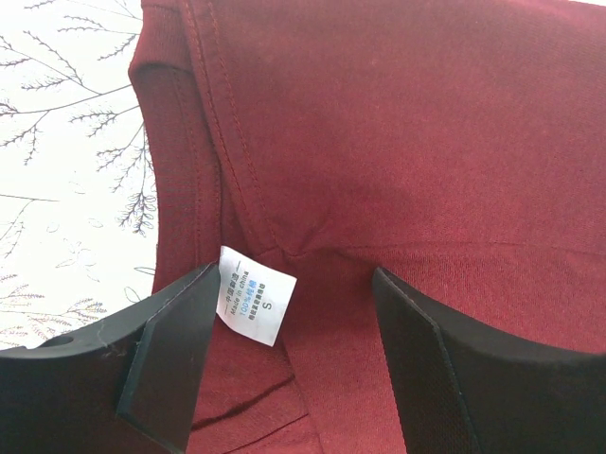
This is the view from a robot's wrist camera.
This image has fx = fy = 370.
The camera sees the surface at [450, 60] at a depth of 0.127 m.
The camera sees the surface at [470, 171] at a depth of 0.138 m.
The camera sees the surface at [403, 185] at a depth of 0.138 m.
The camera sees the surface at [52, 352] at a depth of 0.061 m.
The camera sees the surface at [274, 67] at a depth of 0.128 m.
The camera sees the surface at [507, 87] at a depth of 0.129 m.
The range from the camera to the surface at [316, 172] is 0.138 m.
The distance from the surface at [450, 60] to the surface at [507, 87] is 0.023 m.
